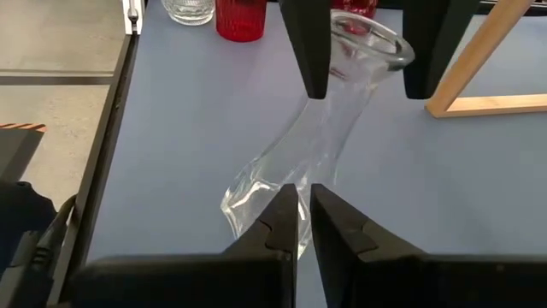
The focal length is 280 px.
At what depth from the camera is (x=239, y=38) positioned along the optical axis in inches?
12.72

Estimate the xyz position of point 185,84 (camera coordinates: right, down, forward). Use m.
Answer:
(-0.083, -0.065, 0.268)

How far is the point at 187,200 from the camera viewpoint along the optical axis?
0.19m

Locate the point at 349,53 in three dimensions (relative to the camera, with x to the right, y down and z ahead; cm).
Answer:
(2.6, -3.3, 9.2)

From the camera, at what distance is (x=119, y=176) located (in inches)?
7.72

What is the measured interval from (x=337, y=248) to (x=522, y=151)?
0.30 metres

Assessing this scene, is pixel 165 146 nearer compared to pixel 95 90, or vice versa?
pixel 165 146

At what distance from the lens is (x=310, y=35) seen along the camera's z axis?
0.09 m

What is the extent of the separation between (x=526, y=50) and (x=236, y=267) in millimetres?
576

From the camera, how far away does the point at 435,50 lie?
95 mm

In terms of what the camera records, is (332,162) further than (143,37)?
No

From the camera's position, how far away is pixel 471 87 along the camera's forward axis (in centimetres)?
33.3

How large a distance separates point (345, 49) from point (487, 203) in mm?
216

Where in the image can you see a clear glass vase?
(316, 128)

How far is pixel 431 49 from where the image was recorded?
9.5 cm

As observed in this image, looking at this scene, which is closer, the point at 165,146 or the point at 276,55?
the point at 165,146

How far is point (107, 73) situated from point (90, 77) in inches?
3.32

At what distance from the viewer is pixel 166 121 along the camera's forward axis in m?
0.23
